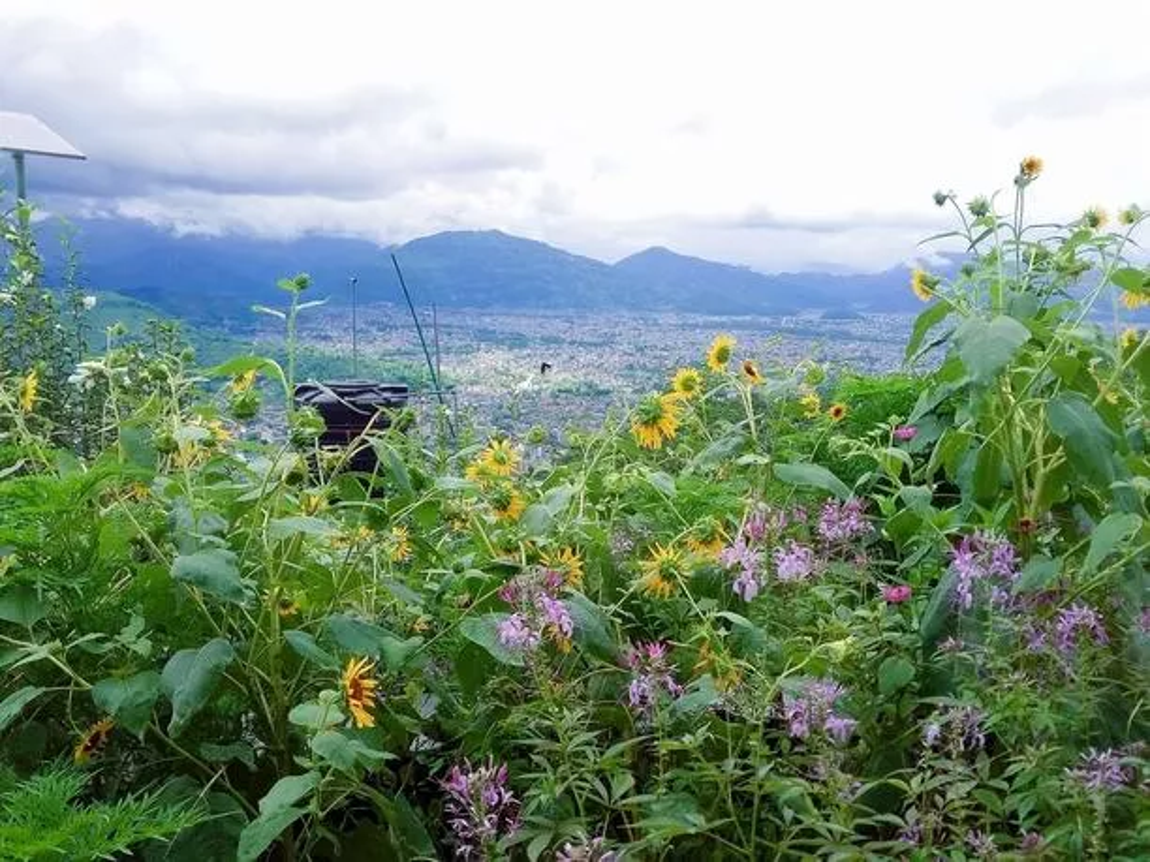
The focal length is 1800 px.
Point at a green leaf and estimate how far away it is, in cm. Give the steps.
Location: (194, 680)
Edge pixels: (168, 731), (220, 637)
Apparent size = √((220 − 168)² + (731 − 637)²) = 107 px
Real size ≈ 18.4 cm
Depth = focal length × real size / apparent size = 1800 × 18.4 / 107 = 309.5 cm
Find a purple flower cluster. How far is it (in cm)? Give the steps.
Location: (983, 568)
Edge pixels: (964, 609), (998, 538)
Apparent size = √((998 − 964)² + (609 − 538)²) = 79 px
Real size ≈ 14.0 cm
Depth = focal length × real size / apparent size = 1800 × 14.0 / 79 = 319.0 cm
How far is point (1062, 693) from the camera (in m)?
3.001
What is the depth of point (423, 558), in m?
3.714
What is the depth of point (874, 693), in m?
3.317
